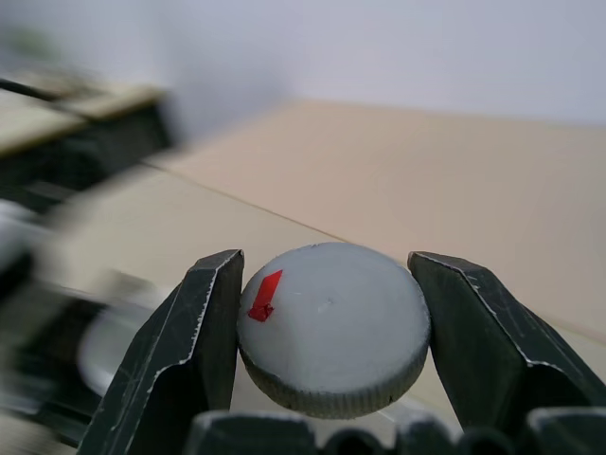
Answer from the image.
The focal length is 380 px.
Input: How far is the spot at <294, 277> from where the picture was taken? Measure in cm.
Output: 9.4 cm
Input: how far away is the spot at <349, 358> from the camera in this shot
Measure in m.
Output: 0.076 m
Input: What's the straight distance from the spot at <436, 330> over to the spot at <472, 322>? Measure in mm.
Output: 16 mm
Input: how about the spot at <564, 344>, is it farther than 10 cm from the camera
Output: No
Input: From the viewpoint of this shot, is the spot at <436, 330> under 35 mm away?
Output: No
